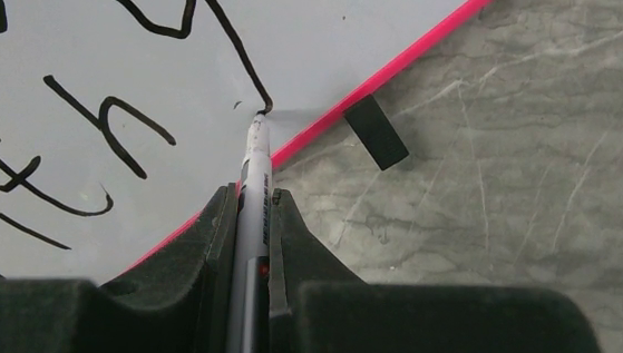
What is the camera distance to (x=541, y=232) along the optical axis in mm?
195

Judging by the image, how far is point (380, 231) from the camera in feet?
0.704

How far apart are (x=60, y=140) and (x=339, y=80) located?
0.108 metres

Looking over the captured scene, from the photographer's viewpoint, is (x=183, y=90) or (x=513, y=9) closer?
(x=183, y=90)

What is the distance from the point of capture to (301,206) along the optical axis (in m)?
0.225

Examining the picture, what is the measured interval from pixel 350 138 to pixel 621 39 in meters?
0.110

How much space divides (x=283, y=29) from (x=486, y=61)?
89 millimetres

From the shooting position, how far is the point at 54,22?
14.7 centimetres

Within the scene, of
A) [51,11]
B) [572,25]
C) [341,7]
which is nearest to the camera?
[51,11]

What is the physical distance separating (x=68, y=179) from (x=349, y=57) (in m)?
0.121

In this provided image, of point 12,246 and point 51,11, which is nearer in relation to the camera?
point 51,11

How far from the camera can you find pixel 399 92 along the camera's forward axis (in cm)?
21.2

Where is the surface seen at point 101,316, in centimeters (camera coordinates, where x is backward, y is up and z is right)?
(-4.1, -1.2, -1.8)

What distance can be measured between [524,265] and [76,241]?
18.7cm

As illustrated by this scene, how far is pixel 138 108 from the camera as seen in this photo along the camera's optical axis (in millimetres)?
173

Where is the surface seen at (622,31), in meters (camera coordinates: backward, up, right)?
(-0.187, 0.055, 0.117)

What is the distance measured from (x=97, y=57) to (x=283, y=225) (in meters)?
0.097

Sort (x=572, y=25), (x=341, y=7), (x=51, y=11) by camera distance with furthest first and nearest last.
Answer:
1. (x=572, y=25)
2. (x=341, y=7)
3. (x=51, y=11)

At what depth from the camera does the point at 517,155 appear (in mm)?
198

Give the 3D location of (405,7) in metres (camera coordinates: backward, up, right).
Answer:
(-0.170, 0.060, 0.033)

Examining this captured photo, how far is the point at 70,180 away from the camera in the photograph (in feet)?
0.616

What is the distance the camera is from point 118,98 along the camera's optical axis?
169mm
